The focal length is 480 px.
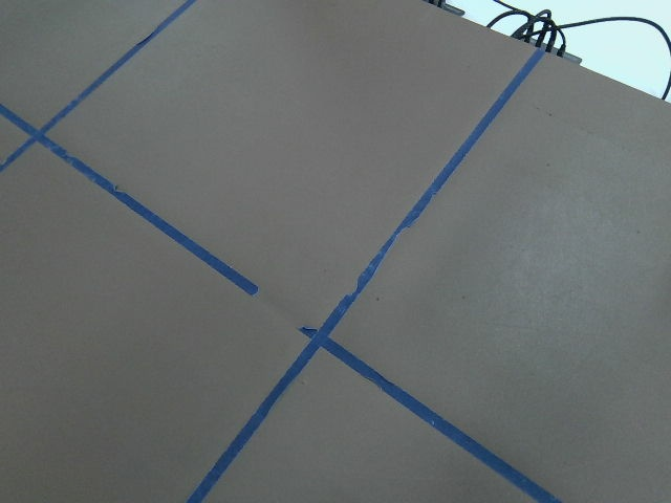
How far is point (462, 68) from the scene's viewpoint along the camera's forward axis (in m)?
0.523

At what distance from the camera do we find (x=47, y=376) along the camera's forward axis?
1.339ft

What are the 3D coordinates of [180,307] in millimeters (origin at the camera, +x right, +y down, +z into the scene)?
(-137, 51, 427)

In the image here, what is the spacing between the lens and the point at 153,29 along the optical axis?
0.586 m

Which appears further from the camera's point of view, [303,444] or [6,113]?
[6,113]

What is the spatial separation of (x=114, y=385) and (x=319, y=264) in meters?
0.198

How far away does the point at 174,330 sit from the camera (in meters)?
0.418

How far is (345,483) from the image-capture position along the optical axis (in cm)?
35.7

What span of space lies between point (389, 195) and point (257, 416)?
9.04 inches

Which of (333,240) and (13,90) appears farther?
(13,90)

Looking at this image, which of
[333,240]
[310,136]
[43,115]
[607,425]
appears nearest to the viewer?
[607,425]

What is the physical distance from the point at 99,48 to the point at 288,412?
485 mm

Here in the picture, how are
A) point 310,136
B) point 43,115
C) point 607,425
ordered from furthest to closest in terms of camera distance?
point 43,115 → point 310,136 → point 607,425

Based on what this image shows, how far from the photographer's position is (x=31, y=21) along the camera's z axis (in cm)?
61.1

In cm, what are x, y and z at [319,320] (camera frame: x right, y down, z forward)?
(-1.5, 6.0, 41.3)

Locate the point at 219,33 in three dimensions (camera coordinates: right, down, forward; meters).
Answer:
(-0.139, -0.257, 0.574)

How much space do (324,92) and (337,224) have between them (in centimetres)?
16.3

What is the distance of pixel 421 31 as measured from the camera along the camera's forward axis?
55.1 centimetres

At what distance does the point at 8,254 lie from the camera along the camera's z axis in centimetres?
46.4

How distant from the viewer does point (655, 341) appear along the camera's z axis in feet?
1.264

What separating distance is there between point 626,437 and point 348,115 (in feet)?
1.232

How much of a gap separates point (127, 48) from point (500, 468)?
0.586 metres
